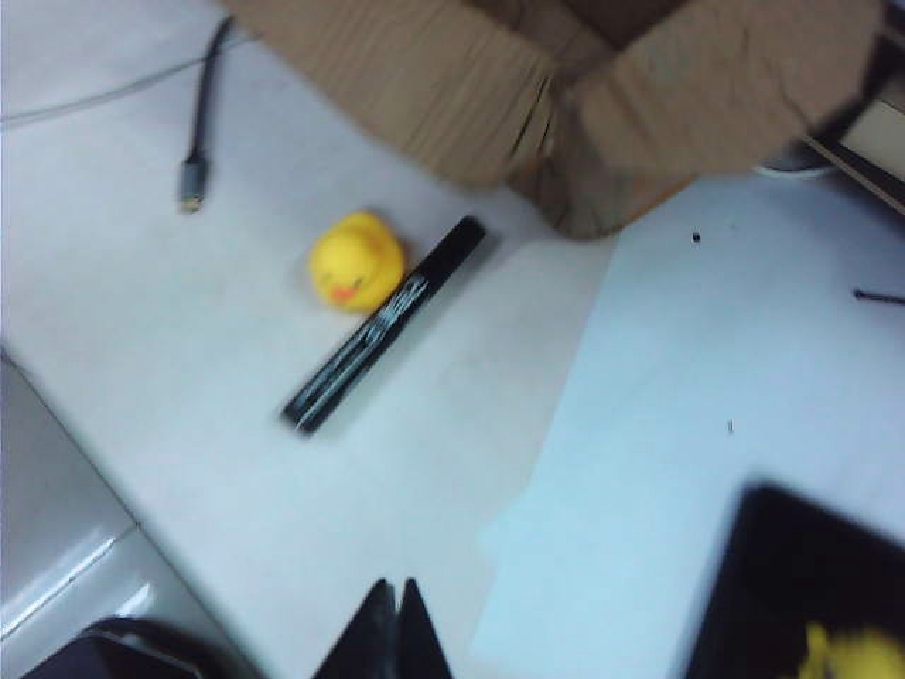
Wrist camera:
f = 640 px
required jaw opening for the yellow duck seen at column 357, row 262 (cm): 4.6
